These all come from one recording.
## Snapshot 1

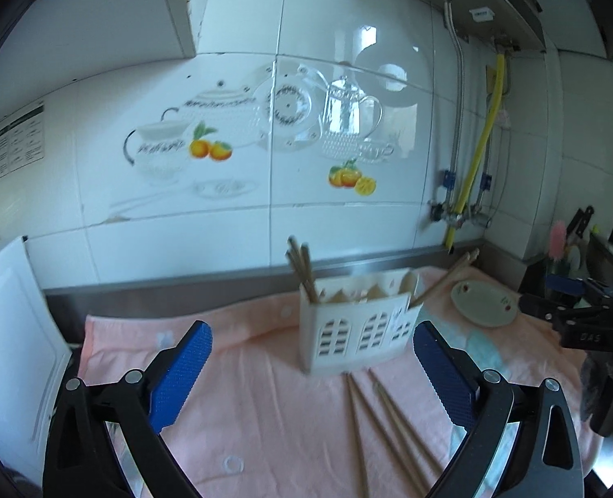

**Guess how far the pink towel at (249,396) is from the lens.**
31 centimetres

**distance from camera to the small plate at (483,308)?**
49 centimetres

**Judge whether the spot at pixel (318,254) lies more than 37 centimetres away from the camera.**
Yep

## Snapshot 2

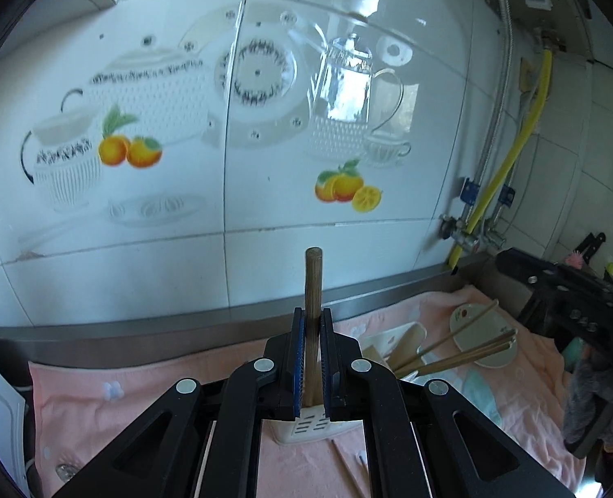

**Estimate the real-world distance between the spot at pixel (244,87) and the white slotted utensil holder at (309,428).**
35 centimetres

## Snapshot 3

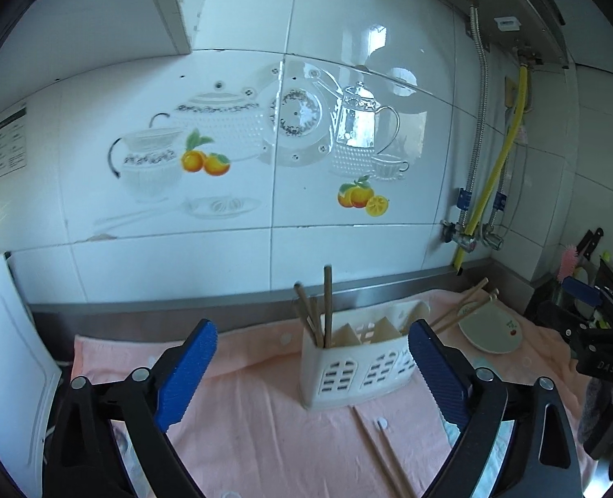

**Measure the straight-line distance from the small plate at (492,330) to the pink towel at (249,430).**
56 centimetres

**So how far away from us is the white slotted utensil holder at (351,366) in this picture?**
28 centimetres

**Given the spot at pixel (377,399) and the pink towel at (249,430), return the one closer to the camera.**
The pink towel at (249,430)

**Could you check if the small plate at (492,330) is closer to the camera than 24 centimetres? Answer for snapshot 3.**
Nope

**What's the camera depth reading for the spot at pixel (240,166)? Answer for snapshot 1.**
36 centimetres

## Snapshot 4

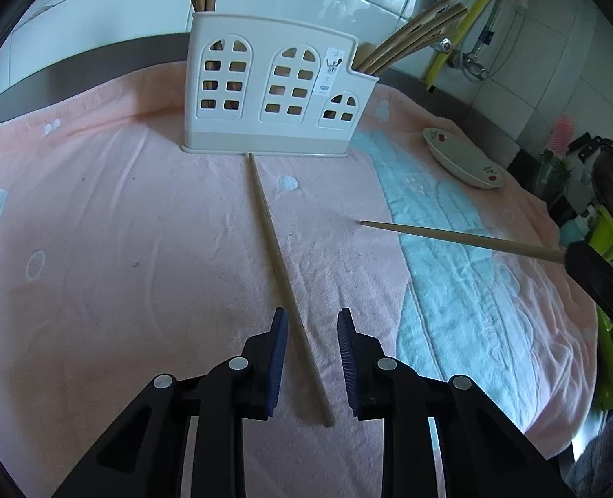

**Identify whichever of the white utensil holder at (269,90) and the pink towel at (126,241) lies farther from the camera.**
The white utensil holder

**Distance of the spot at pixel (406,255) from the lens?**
20 centimetres

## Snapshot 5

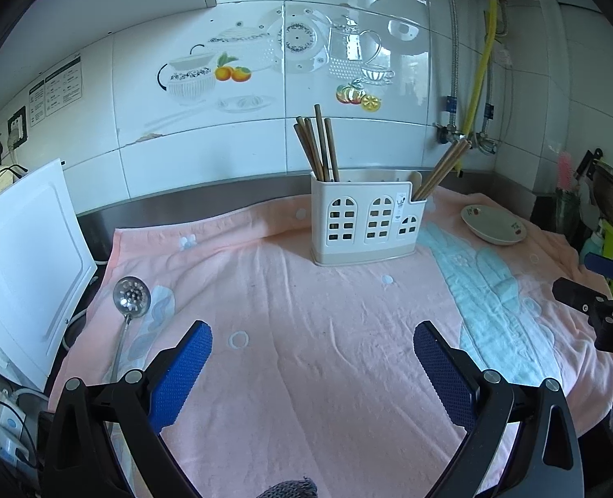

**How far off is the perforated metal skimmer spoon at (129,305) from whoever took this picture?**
30 centimetres

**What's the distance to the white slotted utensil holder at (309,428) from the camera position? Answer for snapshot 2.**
23 centimetres

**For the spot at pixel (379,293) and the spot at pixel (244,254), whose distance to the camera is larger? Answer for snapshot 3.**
The spot at pixel (379,293)

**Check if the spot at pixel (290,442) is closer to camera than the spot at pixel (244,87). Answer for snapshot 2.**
Nope

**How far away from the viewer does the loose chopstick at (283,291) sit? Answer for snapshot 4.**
15 centimetres

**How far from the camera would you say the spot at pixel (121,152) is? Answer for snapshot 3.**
24 centimetres

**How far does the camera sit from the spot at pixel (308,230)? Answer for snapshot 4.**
19 centimetres

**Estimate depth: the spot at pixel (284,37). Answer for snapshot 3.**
25 centimetres

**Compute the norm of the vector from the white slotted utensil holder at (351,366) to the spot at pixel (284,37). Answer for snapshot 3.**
44 centimetres

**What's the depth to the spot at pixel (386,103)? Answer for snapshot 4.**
39 centimetres

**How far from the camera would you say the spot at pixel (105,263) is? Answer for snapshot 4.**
13 centimetres

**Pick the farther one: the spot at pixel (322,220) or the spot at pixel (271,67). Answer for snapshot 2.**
The spot at pixel (322,220)

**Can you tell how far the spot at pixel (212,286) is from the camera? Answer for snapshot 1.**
39 centimetres

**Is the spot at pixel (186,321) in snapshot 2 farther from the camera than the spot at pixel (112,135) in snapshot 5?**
Nope

